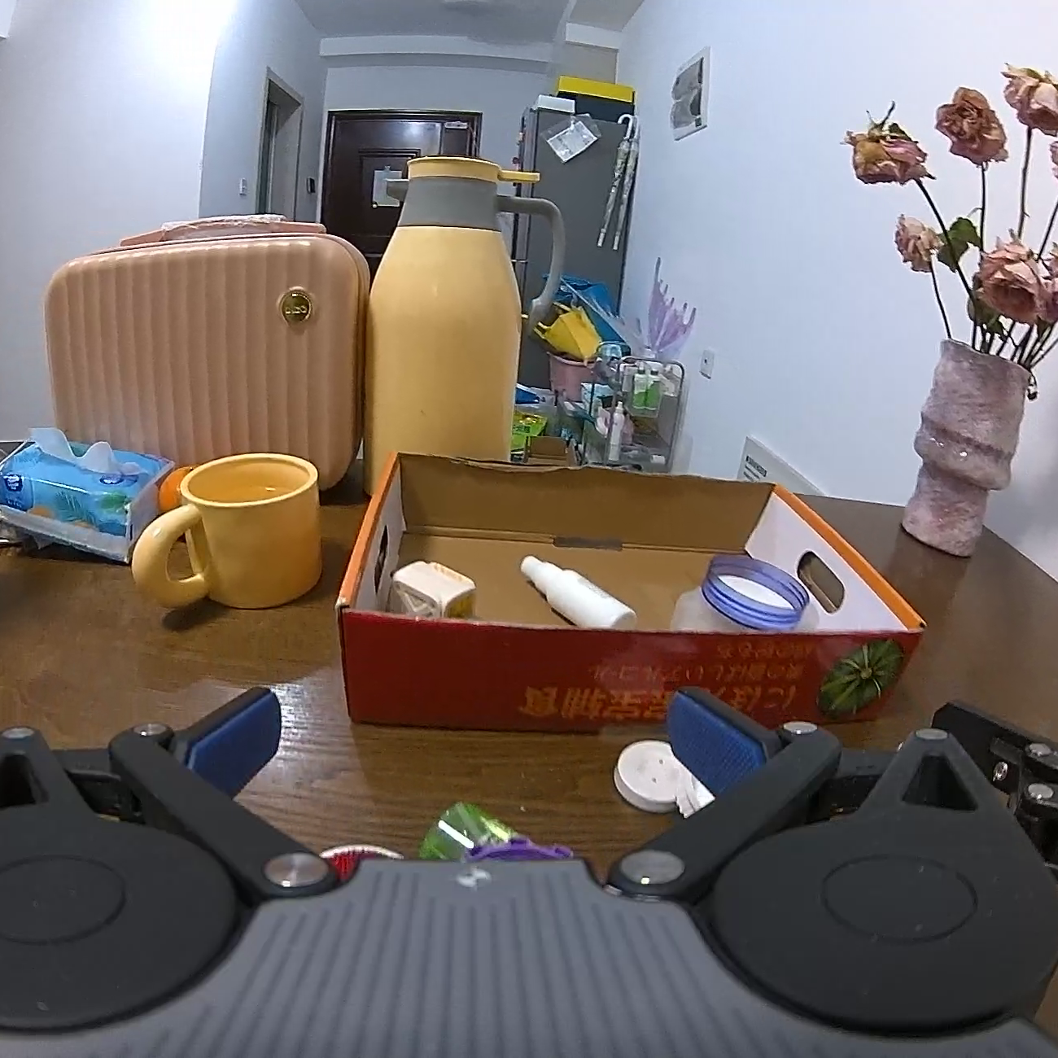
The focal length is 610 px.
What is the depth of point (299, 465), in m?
0.422
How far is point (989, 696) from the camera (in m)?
0.329
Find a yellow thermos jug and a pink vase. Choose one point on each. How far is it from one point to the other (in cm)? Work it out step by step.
Yellow thermos jug: pixel (444, 317), depth: about 47.5 cm
Pink vase: pixel (964, 442), depth: about 50.6 cm
Gap across the image: about 57.1 cm
Depth gap = 50.6 - 47.5 = 3.1 cm
Distance = sqrt(gap across the image^2 + depth gap^2) = sqrt(57.1^2 + 3.1^2) = 57.2 cm
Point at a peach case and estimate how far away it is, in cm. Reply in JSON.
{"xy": [177, 354], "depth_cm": 46.2}
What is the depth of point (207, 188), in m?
2.225
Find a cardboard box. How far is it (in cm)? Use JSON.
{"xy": [643, 534], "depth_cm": 50.2}
